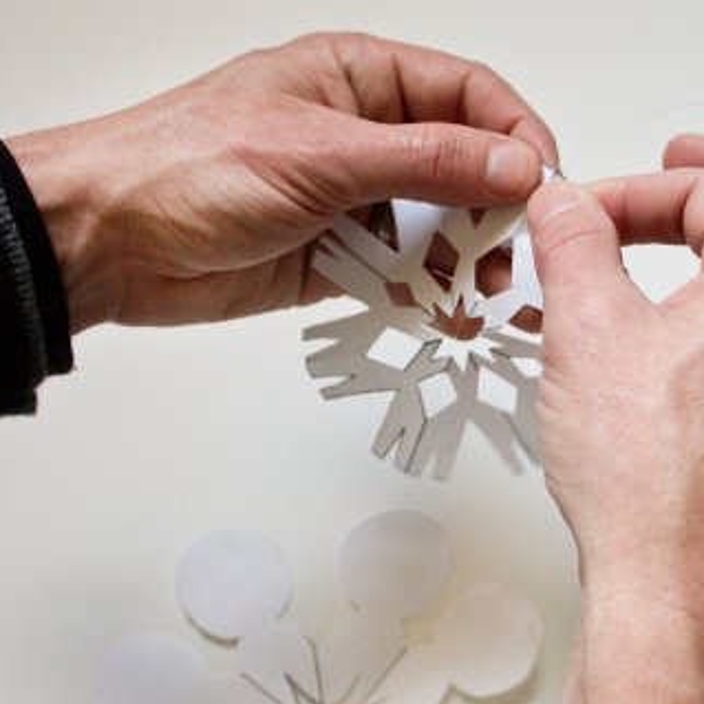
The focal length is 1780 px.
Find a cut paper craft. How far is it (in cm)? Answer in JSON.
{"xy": [433, 329], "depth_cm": 51.4}
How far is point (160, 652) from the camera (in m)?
0.539
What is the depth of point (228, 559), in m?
0.545
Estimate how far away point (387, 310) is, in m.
0.507
